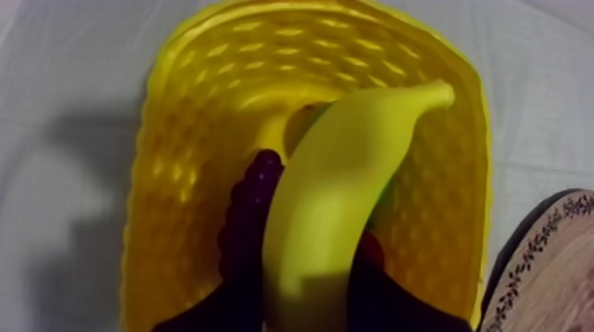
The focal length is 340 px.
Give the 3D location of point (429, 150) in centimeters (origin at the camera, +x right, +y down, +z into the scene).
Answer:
(9.6, -1.4, 23.6)

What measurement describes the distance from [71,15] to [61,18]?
0.014 meters

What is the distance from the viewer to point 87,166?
264mm

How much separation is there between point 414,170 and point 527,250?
0.164 m

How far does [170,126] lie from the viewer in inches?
7.56

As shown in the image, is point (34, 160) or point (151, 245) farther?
point (34, 160)

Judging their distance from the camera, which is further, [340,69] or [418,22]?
[340,69]

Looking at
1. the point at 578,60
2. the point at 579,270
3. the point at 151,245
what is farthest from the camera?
the point at 578,60

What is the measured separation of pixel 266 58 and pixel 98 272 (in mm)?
228

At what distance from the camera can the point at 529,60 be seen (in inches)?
13.02

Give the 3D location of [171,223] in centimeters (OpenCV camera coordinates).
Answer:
(-7.7, 3.4, 20.1)

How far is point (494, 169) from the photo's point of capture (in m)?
0.303

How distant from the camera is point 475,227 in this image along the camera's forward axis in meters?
0.190

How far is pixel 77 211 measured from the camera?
0.843 feet

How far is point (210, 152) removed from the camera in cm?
25.0

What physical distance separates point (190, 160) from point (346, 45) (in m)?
0.136

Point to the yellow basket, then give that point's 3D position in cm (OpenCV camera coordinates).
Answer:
(177,107), at (-7.2, -3.8, 19.7)

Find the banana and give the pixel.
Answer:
(340, 204)

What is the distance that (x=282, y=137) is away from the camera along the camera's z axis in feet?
0.916
